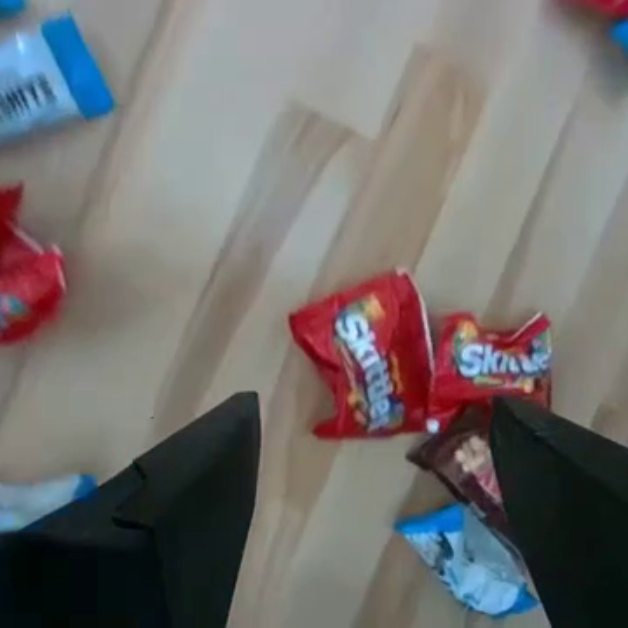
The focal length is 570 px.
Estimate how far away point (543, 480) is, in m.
0.09
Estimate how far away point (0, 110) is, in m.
0.20
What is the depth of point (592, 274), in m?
0.30
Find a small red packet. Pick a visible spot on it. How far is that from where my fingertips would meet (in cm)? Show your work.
Where the fingertips would meet: pixel (378, 418), depth: about 11.0 cm
Small red packet: pixel (361, 330), depth: about 24.6 cm
Ahead = object depth - fingertip depth = 24.6 - 11.0 = 13.6 cm
Right of the fingertips: about 0.5 cm
Down from the fingertips: about -1.4 cm
Total distance = sqrt(ahead^2 + right^2 + down^2) = sqrt(13.6^2 + 0.5^2 + (-1.4)^2) = 13.7 cm
